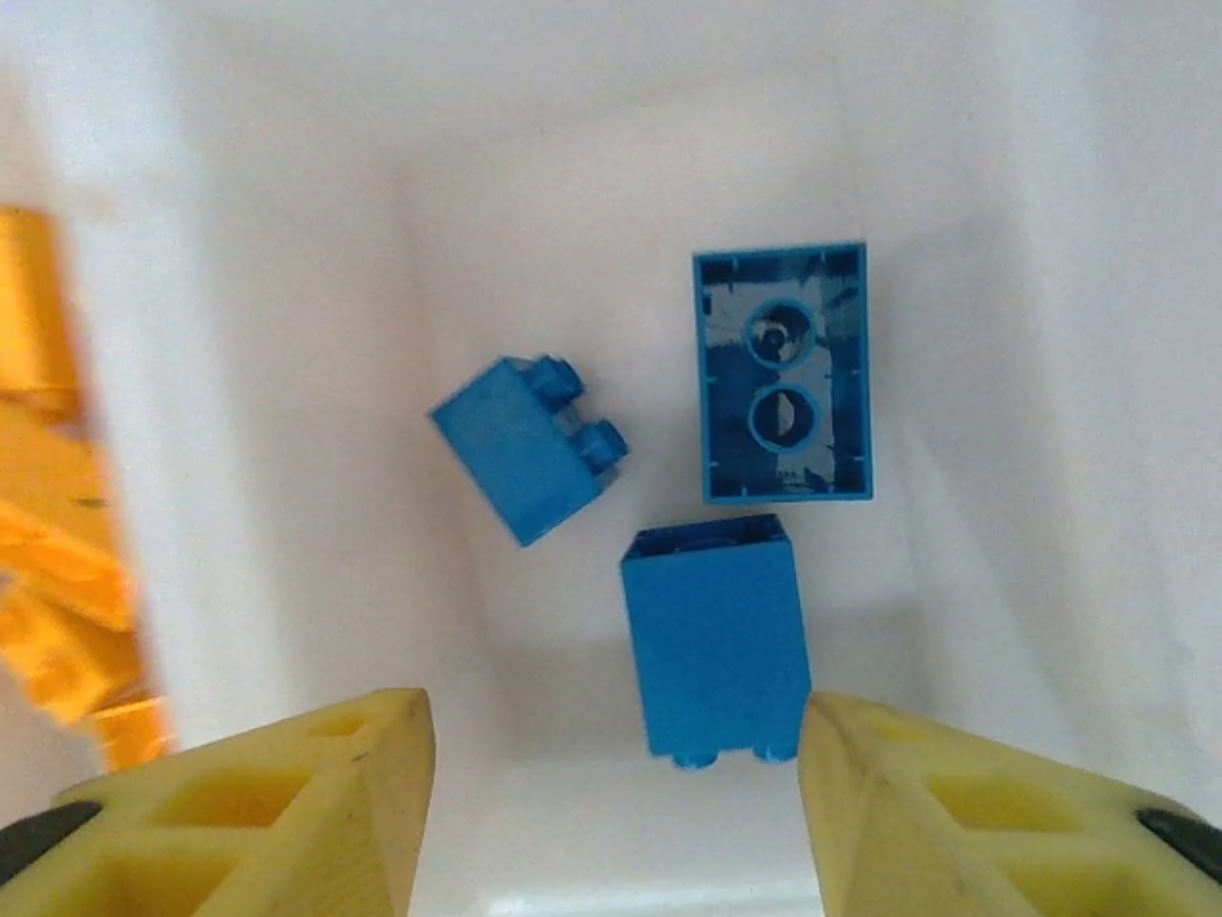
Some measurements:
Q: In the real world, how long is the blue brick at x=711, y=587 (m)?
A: 0.044 m
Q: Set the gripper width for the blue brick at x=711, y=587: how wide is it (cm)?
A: 3.1 cm
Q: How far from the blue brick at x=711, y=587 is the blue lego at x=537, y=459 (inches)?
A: 1.5 in
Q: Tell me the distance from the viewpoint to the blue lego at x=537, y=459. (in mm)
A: 136 mm
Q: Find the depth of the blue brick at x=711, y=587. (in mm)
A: 135 mm
